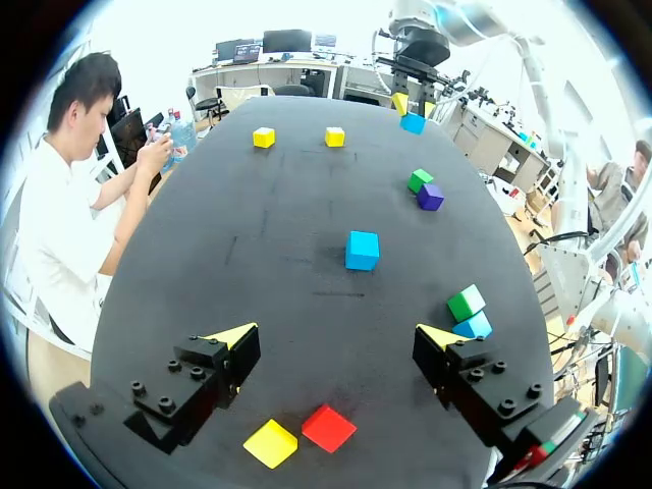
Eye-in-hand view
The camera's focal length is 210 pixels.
**Question:** If the box drawn around the green cube at x=467, y=303 is expanded until it covers the yellow cube at x=263, y=137 too, which vertical edge of the box stays where it was, the right or left one?
**Answer:** right

**Question:** To move the green cube at x=467, y=303 toward the frame edge it is already nearest, should the wrist yaw left or right?
**Answer:** left

**Question:** Suppose the image is mirrored top-to-bottom; is the blue cube at x=363, y=247 then positioned higher in it than the yellow cube at x=263, y=137?
**Answer:** yes

**Question:** If the gripper traveled in a straight line from the camera to each object, which trip would be shorter, the blue cube at x=363, y=247 or the yellow cube at x=263, y=137?
**Answer:** the blue cube

**Question:** A robot computes the horizontal offset from the yellow cube at x=263, y=137 to the purple cube at x=429, y=198 in image pixels, with x increasing rightward. Is that offset positive or negative?
**Answer:** positive

**Question:** If the goal is to get the purple cube at x=429, y=198 farther from the photo's vertical midline, should I tap its left or right side?
**Answer:** left

